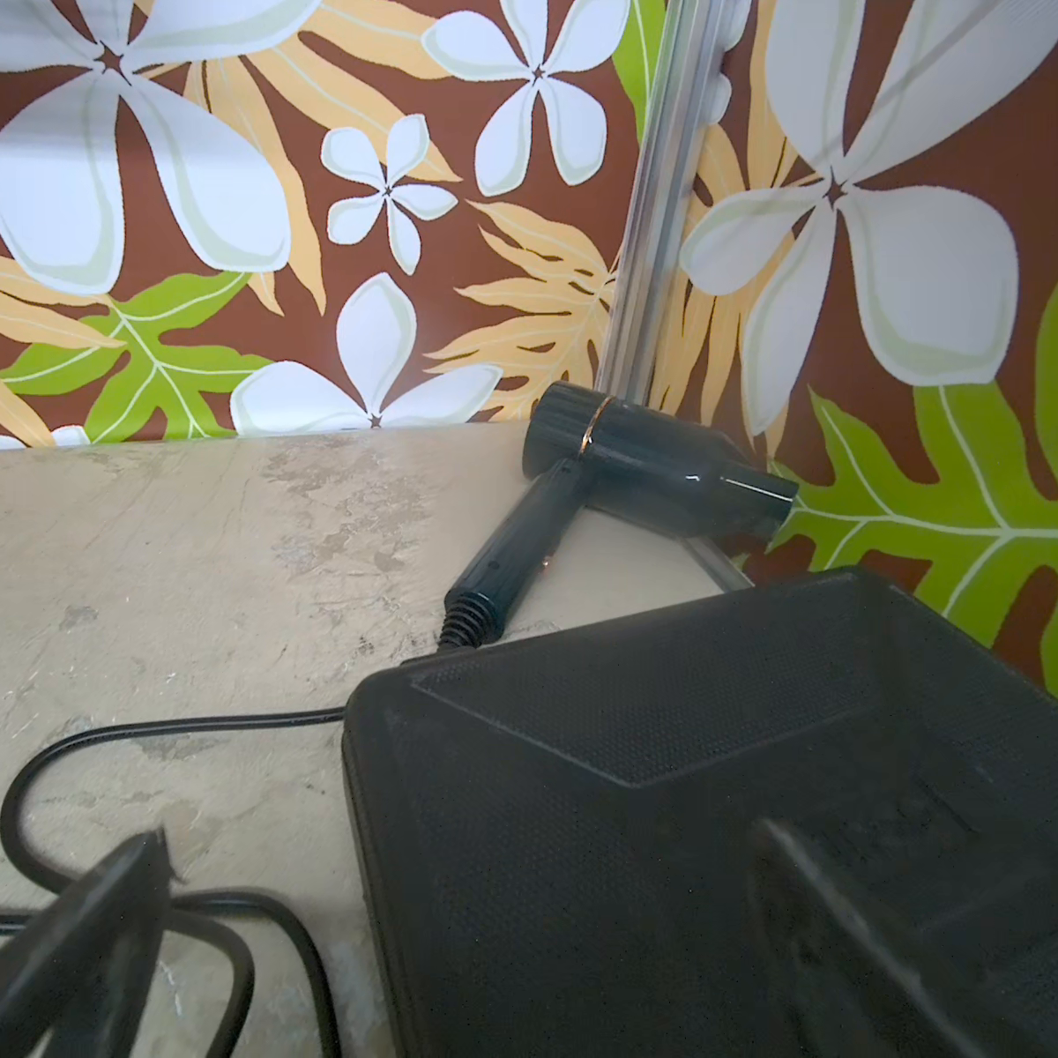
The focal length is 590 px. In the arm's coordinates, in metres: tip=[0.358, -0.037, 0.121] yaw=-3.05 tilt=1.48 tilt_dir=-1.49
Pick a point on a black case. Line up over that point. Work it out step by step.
Black case: pixel (803, 778)
Going straight down, the gripper lands at: (444, 1013)
Gap right in the picture: about 0.100 m
Gap up in the picture: about 0.054 m
Picture right, in the arm's axes = (cos(yaw), sin(yaw)) = (cos(-3.05), sin(-3.05)) = (-0.996, -0.091)
Picture up, in the arm's axes = (-sin(yaw), cos(yaw)) = (0.091, -0.996)
Move = gap right * picture right + gap up * picture up = 0.100 * (-0.996, -0.091) + 0.054 * (0.091, -0.996) = (-0.095, -0.063) m
Goal = tip + move = (0.358, -0.037) + (-0.095, -0.063) = (0.263, -0.100) m
Distance to move = sqrt((-0.095)^2 + (-0.063)^2) = 0.114 m
Already lined up (within 0.02 m)? 0.114 >= 0.02, so no
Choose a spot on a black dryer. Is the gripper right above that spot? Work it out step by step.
Black dryer: pixel (647, 457)
Going straight down, the gripper lands at: (444, 1013)
Gap right in the picture: about 0.115 m
Gap up in the picture: about 0.264 m
Picture right, in the arm's axes = (cos(yaw), sin(yaw)) = (cos(-3.05), sin(-3.05)) = (-0.996, -0.091)
Picture up, in the arm's axes = (-sin(yaw), cos(yaw)) = (0.091, -0.996)
Move = gap right * picture right + gap up * picture up = 0.115 * (-0.996, -0.091) + 0.264 * (0.091, -0.996) = (-0.091, -0.273) m
Goal = tip + move = (0.358, -0.037) + (-0.091, -0.273) = (0.267, -0.310) m
Distance to move = sqrt((-0.091)^2 + (-0.273)^2) = 0.288 m
Lined up (within 0.02 m)? 0.288 >= 0.02, so no
